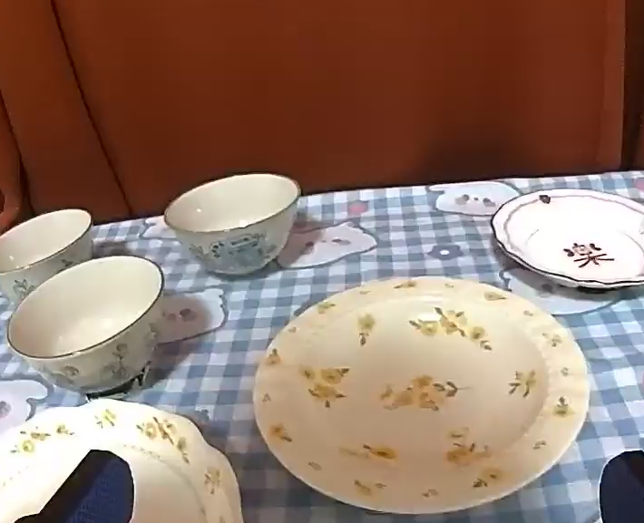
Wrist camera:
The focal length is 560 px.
Find the distance between pixel (x=286, y=334) and the camera. Approximately 38.6 cm.
Is pixel (x=130, y=192) in excess of 130 cm from the lens? No.
Camera-to-pixel (x=411, y=444) range? Approximately 31.9 cm.
Which one is deeper in the image, pixel (x=19, y=351) or pixel (x=61, y=111)? Pixel (x=61, y=111).
What depth does the camera see pixel (x=570, y=101) at? Approximately 57.0 cm.
